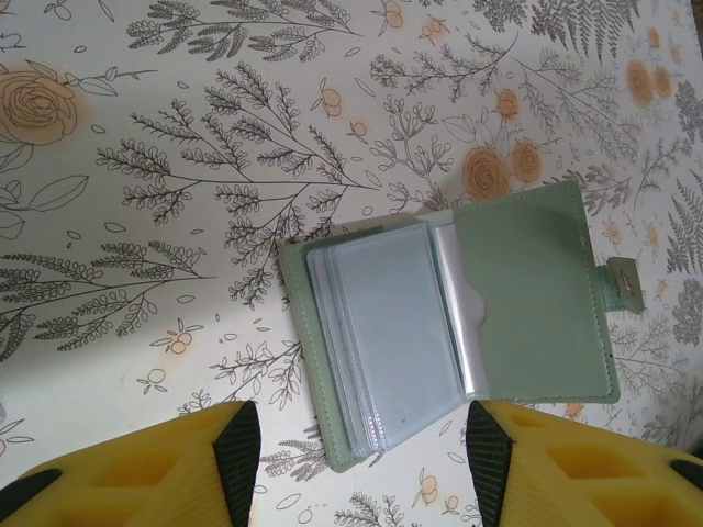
Input: Range to the spot at pixel (594,171)?
Output: 31.7 cm
Input: What's the distance to the spot at pixel (455,371) from the camera position?
Output: 22.4 cm
Input: In three-dimensional space, how far apart are the spot at pixel (402,171) and the spot at pixel (472,356)?
Output: 10.5 cm
Input: How far is the spot at pixel (95,223) from the spot at pixel (455,371)?
Output: 17.8 cm
Input: checking depth order, the spot at pixel (560,394) or the spot at pixel (95,223) nearer the camera?
Output: The spot at pixel (95,223)
